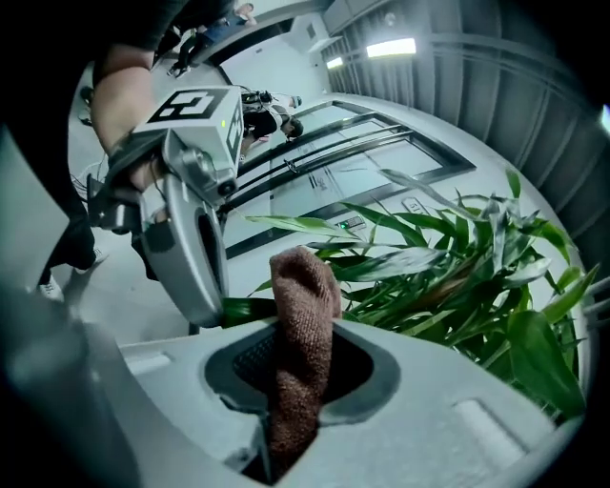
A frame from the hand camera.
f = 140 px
Determine the additional camera distance of pixel (334,233) over pixel (295,304). [mm] Roughly is fine.
Approximately 146mm.
What's the depth of pixel (313,268) in this frame, in mm? Roughly is fine.
It's about 92mm away.
Roughly how much farther back than pixel (268,333) is pixel (408,309), in mm? Roughly is fine.
About 91mm further away.
